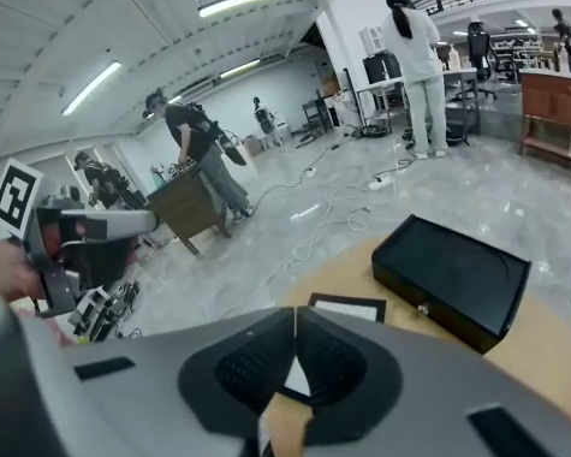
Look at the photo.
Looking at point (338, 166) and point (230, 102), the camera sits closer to point (338, 166).
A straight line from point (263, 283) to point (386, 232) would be 0.8 m long.
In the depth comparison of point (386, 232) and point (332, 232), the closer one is point (386, 232).
